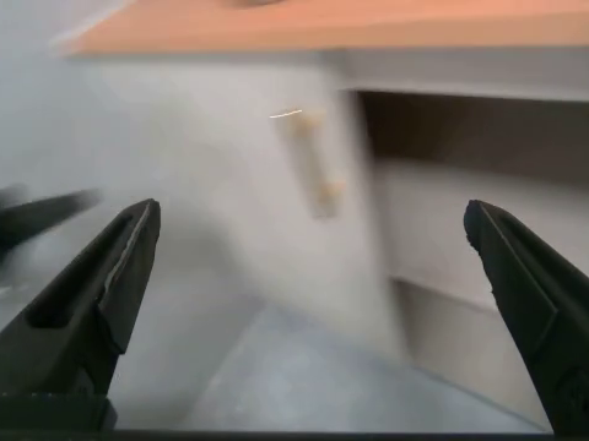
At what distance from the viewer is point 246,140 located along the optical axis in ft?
1.59

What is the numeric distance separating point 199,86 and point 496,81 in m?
0.31

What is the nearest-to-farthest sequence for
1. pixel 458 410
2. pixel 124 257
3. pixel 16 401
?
pixel 16 401 < pixel 124 257 < pixel 458 410

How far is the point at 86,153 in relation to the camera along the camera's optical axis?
616 millimetres

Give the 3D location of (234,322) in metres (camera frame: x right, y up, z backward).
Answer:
(-0.150, -0.257, -1.005)

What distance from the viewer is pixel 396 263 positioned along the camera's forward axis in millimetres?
581

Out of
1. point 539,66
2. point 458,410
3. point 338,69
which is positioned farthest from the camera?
point 458,410

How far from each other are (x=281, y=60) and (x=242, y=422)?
32.34 inches

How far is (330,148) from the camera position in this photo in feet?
1.35

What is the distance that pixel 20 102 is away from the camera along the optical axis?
532mm

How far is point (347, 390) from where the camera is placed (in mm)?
880

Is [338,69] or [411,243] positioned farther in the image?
[411,243]

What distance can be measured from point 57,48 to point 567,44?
0.60 m

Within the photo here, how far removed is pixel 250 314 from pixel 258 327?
1.73 inches

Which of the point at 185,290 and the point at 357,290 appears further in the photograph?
the point at 185,290

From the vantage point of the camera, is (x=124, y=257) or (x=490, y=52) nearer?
(x=124, y=257)

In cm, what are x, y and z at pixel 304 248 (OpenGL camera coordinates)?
(1.6, -4.3, -62.9)

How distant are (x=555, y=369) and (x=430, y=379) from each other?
0.84m

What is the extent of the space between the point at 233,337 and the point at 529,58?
0.92 metres

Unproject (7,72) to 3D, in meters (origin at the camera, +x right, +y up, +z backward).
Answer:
(-0.375, 0.194, -0.513)

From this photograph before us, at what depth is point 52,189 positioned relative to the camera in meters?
0.59

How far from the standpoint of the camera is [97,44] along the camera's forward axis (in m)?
0.49

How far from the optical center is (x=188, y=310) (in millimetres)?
883
